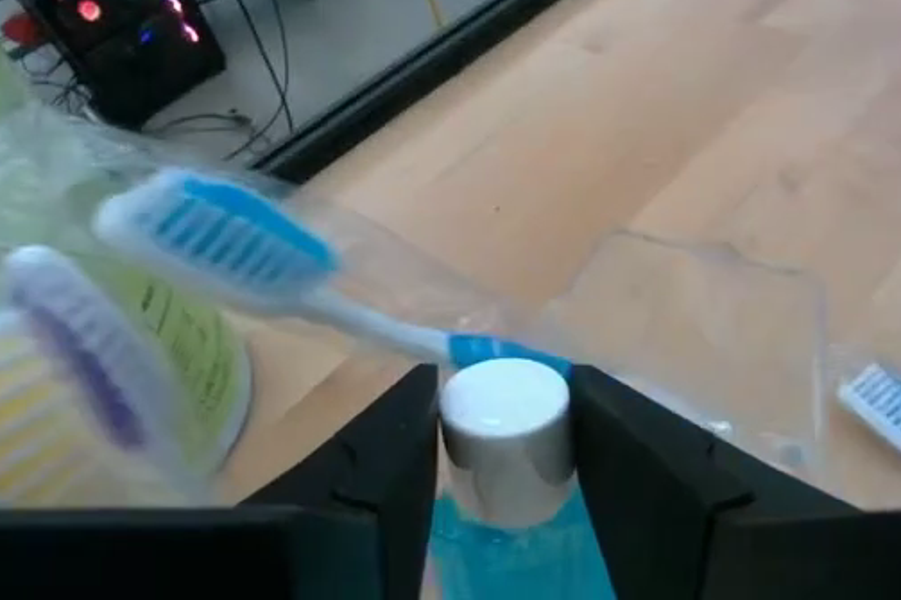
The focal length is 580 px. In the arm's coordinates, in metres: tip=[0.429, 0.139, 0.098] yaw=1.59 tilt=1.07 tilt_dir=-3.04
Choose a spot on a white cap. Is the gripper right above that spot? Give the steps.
White cap: at (500, 402)
Where the gripper would land: (500, 384)
Error right in the image ≈ 0.001 m
Error up in the image ≈ -0.008 m
Image right, in the arm's axes = (cos(yaw), sin(yaw)) = (cos(1.59), sin(1.59)) = (-0.019, 1.000)
Image up, in the arm's axes = (-sin(yaw), cos(yaw)) = (-1.000, -0.019)
Move = error right · image right + error up · image up = 0.001 · (-0.019, 1.000) + (-0.008) · (-1.000, -0.019) = (0.008, 0.001) m
Goal = tip + move = (0.429, 0.139) + (0.008, 0.001) = (0.437, 0.140) m
Distance to move = √(0.008² + 0.001²) = 0.008 m
Lined up (within 0.02 m)? 0.008 < 0.02, so yes
